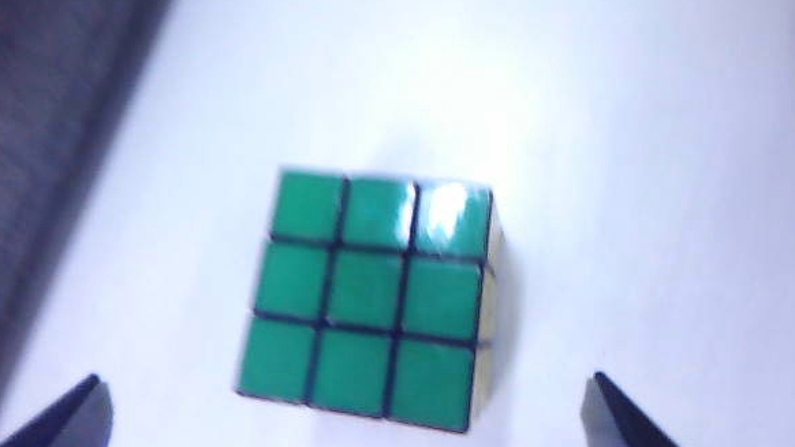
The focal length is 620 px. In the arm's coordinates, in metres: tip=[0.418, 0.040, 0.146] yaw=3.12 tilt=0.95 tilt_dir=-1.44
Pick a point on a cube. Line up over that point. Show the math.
Cube: pixel (374, 310)
Going straight down, the gripper lands at: (414, 386)
Offset right in the picture ≈ -0.010 m
Offset up in the picture ≈ 0.017 m
Picture right, in the arm's axes = (cos(yaw), sin(yaw)) = (cos(3.12), sin(3.12)) = (-1.000, 0.022)
Picture up, in the arm's axes = (-sin(yaw), cos(yaw)) = (-0.022, -1.000)
Move = offset right × picture right + offset up × picture up = -0.010 × (-1.000, 0.022) + 0.017 × (-0.022, -1.000) = (0.010, -0.017) m
New position = tip + move = (0.418, 0.040) + (0.010, -0.017) = (0.428, 0.023) m
Length of the move = √(0.010² + (-0.017)²) = 0.01972 m
Lined up already (within 0.02 m)? 0.01972 < 0.02, so yes
